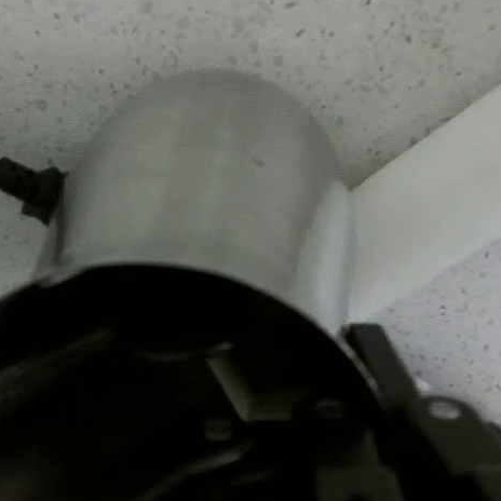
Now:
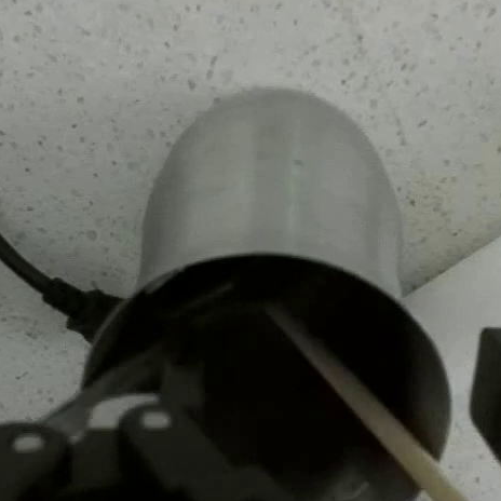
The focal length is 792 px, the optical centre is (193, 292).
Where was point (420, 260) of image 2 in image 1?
[418, 108]
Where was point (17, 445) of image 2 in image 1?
on the gripper
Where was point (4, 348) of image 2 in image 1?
out of view
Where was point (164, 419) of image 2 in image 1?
on the gripper
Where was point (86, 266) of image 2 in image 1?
[39, 141]
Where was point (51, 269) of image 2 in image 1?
out of view
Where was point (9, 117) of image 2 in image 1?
out of view
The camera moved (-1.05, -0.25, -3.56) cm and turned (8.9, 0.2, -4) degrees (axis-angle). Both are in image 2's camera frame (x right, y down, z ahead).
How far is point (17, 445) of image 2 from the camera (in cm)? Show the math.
Match in image 1: it moves with the camera, so can't triangulate
Estimated depth ≈ 11.3 cm
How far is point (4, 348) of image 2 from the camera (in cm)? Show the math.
Match in image 1: out of view, so can't triangulate
Estimated depth ≈ 36.3 cm
